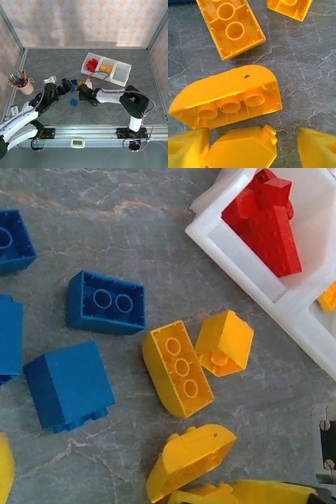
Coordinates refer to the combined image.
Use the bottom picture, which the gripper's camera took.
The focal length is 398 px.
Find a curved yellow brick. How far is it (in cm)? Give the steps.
Pixel: (189, 460)
Edge pixels: (148, 478), (230, 430)
Apparent span = √((230 - 148)² + (478 - 430)²) = 95 px
Actual span ≈ 6.3 cm
Distance = focal length · actual span / apparent span = 398 · 6.3 / 95 = 26.4 cm
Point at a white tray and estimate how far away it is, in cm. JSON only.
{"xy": [234, 258], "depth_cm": 34.0}
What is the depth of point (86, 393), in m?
0.22
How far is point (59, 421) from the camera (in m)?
0.21
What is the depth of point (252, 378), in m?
0.36
